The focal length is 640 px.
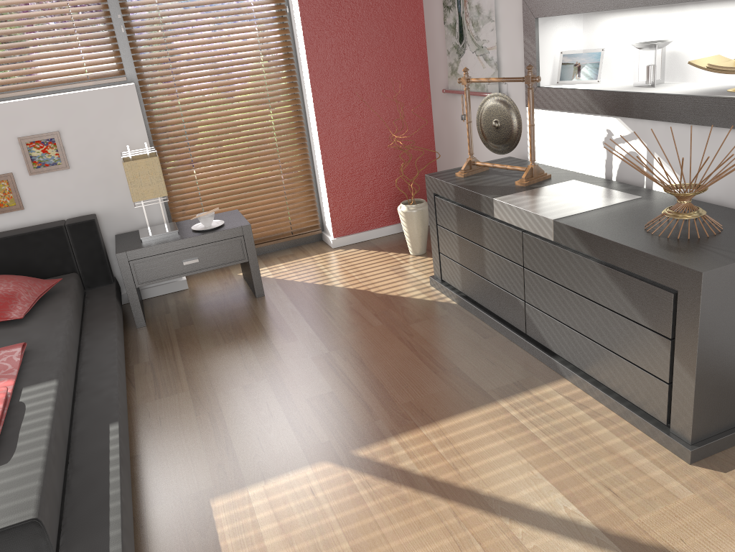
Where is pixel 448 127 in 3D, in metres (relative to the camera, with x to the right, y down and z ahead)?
(0.51, -0.94, 4.05)

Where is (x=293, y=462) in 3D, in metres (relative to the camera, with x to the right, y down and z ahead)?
(-0.25, 0.63, 2.15)

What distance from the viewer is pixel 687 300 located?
1.78 m

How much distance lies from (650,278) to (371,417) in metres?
1.07

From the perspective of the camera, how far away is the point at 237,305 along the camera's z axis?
3.50m

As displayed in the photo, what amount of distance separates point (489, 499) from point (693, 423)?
2.11 ft

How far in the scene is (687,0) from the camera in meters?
2.17

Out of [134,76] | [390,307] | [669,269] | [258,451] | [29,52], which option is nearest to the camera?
[669,269]

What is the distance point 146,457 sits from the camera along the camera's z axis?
2.28m

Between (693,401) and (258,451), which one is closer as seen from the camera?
(693,401)

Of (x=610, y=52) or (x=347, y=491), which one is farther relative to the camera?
(x=610, y=52)

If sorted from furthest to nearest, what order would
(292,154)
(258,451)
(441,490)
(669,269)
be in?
1. (292,154)
2. (258,451)
3. (441,490)
4. (669,269)

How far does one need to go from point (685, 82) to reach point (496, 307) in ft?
3.93

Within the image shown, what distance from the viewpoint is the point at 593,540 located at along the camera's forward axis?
1.68 meters

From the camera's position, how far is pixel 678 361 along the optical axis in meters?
1.87

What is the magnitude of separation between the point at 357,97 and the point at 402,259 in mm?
1067

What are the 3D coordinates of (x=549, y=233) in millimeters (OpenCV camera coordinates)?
(663, -153, 2320)

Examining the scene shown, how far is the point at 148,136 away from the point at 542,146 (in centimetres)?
228

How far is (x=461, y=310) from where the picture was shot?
3.09 meters

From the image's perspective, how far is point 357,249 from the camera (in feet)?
13.6

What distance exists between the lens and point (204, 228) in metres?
3.45

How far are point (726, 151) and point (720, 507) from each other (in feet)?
3.91

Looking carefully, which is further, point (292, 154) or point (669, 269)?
point (292, 154)
